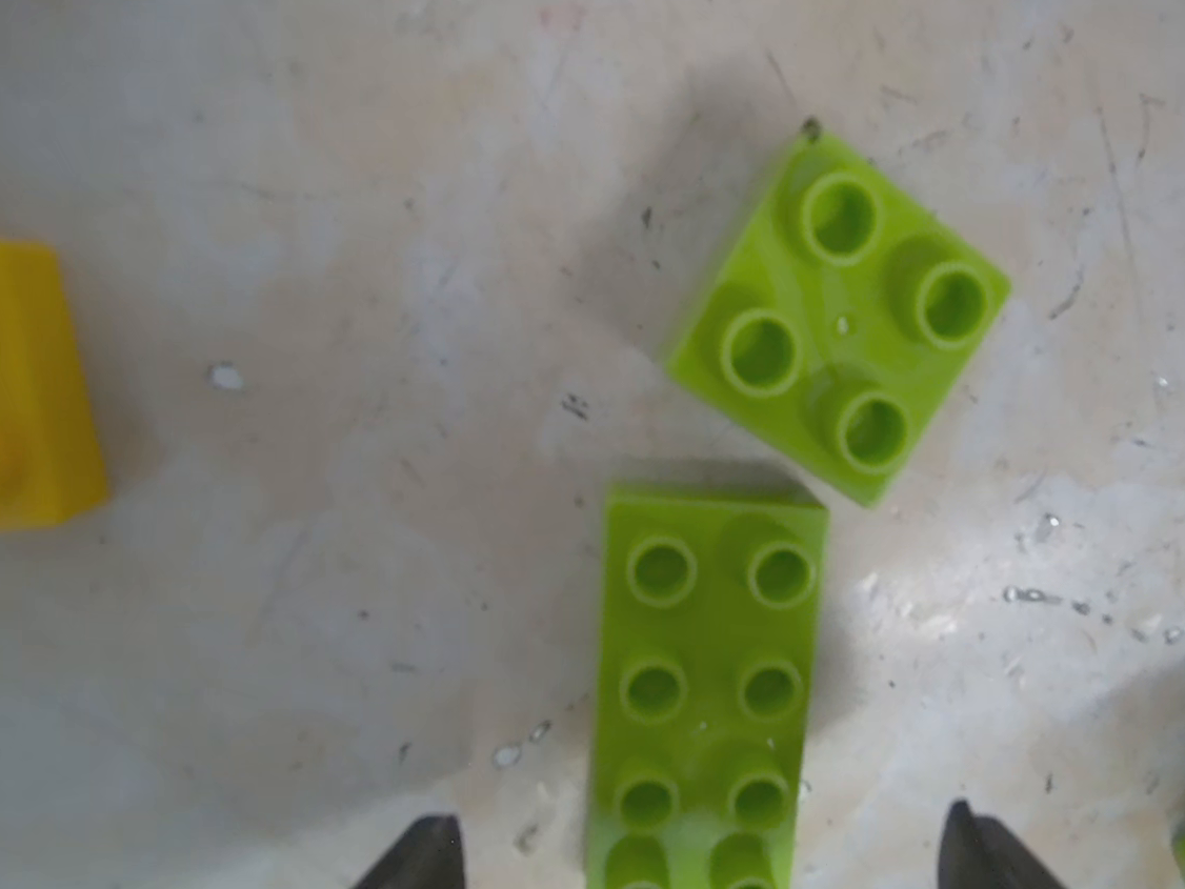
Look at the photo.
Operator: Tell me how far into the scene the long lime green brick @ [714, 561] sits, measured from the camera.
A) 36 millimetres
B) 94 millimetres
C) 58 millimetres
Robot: B) 94 millimetres
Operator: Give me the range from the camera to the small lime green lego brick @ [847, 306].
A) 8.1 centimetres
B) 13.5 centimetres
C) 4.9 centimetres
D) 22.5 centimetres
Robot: A) 8.1 centimetres
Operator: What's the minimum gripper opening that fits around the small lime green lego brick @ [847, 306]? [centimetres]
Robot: 3.0 centimetres
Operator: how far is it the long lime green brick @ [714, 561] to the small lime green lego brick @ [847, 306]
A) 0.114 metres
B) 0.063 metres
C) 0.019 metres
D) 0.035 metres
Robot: D) 0.035 metres
